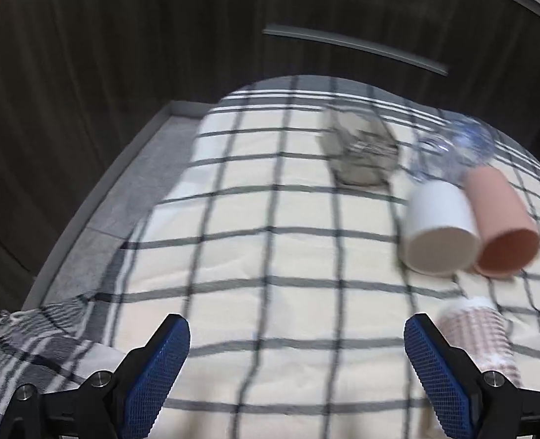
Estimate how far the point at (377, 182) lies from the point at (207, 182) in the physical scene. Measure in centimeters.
17.5 cm
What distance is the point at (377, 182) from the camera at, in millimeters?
301 mm
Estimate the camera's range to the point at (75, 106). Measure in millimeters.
648 mm
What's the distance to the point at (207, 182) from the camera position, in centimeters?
30.3 cm
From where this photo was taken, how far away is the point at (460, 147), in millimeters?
272 mm
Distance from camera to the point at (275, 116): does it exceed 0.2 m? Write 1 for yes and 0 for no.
1
